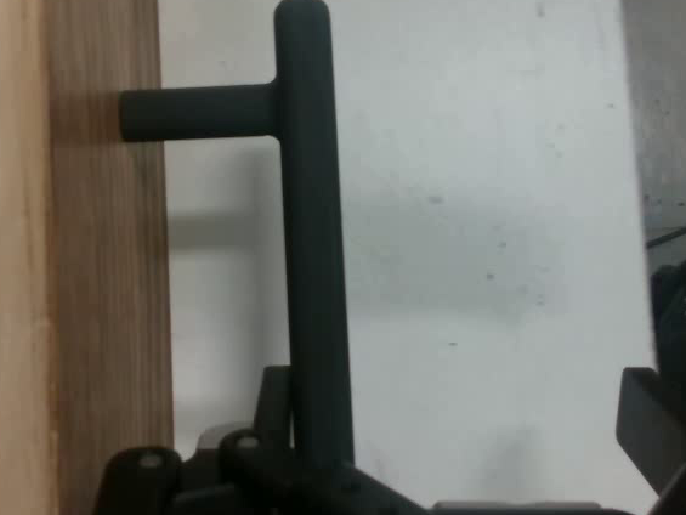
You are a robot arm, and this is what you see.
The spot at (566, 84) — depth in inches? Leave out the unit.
10.6
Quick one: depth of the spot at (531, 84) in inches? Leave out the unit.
10.5
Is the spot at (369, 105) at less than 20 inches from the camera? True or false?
true
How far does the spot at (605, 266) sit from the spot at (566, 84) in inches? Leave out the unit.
2.6
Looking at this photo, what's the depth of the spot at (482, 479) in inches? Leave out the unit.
10.0
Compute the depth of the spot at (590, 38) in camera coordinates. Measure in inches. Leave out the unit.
10.6
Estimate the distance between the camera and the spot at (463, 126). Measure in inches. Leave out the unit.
10.4
